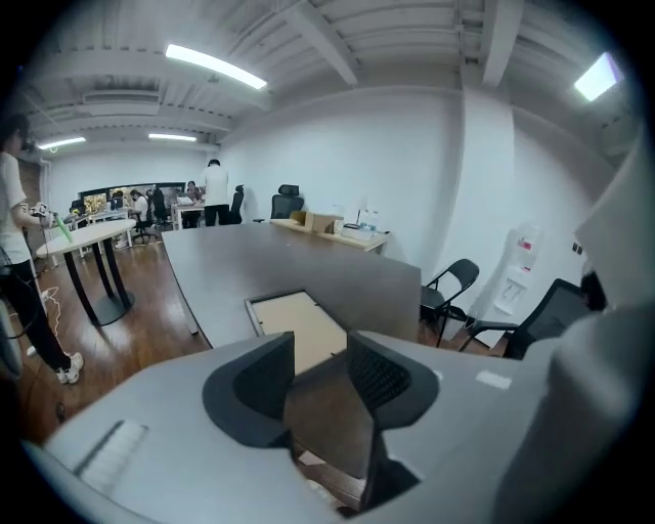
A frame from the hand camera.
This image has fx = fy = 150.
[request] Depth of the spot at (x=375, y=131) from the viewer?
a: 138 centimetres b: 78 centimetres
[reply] a
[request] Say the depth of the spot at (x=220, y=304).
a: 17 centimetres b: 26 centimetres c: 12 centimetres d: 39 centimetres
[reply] b
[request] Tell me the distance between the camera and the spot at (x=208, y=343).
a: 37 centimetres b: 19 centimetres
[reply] b
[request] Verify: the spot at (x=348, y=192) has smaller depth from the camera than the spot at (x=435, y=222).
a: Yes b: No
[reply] b
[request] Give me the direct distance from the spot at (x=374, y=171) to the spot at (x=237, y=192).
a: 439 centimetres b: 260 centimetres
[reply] b
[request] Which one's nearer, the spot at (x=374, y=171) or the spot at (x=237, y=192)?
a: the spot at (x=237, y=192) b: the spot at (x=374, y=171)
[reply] b
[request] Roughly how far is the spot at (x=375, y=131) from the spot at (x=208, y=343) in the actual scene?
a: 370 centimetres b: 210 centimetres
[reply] b
